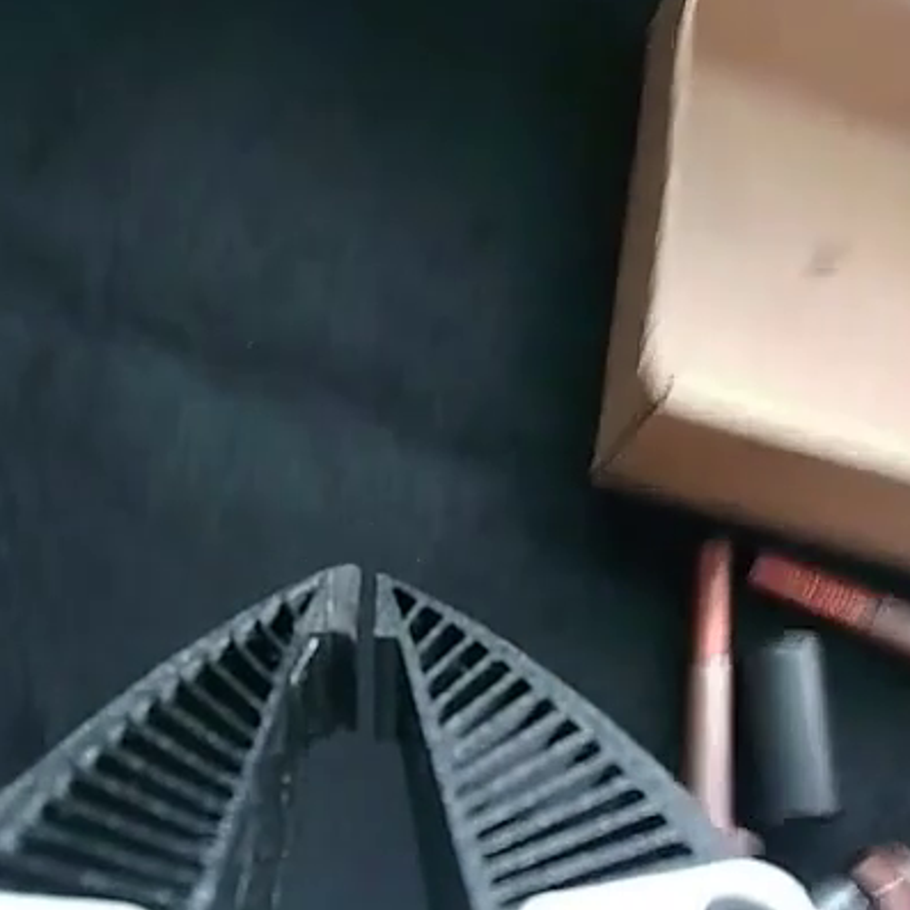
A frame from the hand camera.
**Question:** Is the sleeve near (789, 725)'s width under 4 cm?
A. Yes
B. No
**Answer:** A

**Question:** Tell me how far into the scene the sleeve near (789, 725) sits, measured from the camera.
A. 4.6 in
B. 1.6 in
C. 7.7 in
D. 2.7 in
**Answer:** C

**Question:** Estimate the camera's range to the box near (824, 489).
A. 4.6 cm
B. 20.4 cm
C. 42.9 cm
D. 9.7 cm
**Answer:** B

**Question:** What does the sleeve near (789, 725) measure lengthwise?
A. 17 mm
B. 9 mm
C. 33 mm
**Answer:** C

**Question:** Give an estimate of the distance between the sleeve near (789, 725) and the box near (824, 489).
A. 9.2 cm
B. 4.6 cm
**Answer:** B

